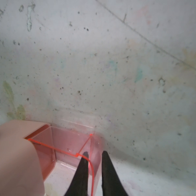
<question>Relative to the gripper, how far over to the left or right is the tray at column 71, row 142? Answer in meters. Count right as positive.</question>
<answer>-0.025</answer>
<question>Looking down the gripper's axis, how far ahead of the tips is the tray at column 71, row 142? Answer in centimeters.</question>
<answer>2.2</answer>
